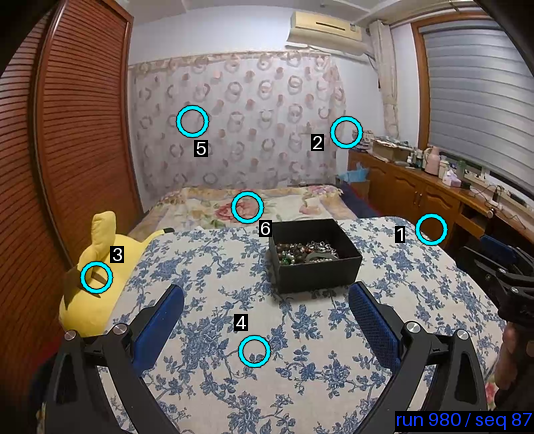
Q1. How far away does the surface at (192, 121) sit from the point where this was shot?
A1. 70.4 inches

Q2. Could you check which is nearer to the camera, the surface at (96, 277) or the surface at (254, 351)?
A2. the surface at (254, 351)

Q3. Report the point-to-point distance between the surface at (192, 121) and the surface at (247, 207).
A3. 49.4 inches

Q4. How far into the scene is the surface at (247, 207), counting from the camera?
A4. 50.2 inches

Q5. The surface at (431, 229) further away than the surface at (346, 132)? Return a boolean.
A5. false

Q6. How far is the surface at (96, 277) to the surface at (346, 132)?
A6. 98.9 inches

